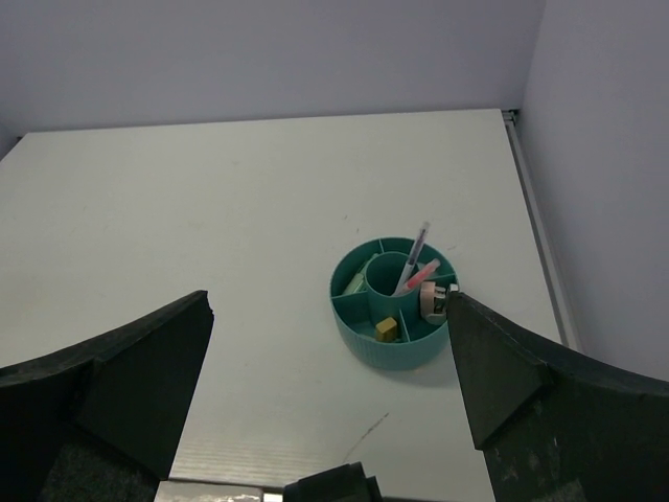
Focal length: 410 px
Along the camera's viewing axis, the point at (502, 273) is 58 cm out.
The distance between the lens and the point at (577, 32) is 56 cm.
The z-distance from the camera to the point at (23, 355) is 58 cm.
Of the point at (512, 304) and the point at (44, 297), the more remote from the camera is the point at (44, 297).
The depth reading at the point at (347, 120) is 85 cm.
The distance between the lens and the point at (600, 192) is 50 cm.
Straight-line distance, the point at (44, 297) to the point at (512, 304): 71 cm.
